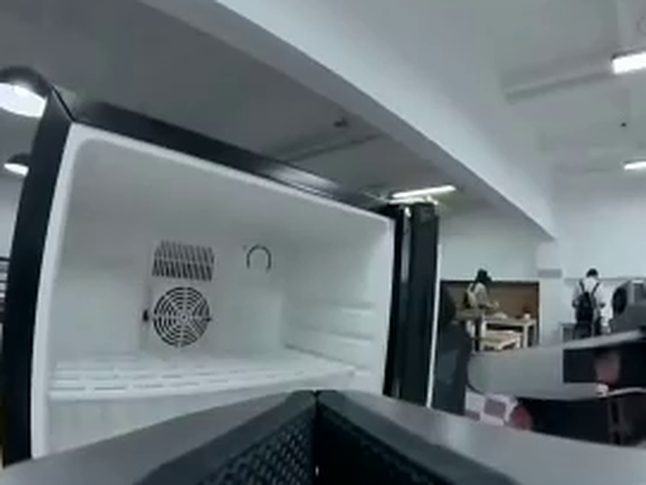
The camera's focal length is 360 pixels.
How far does the camera sit from the fan? I need it in inches. A rough figure will do.
18 inches
Measured side to side, is the fan larger than 1.5 inches?
yep
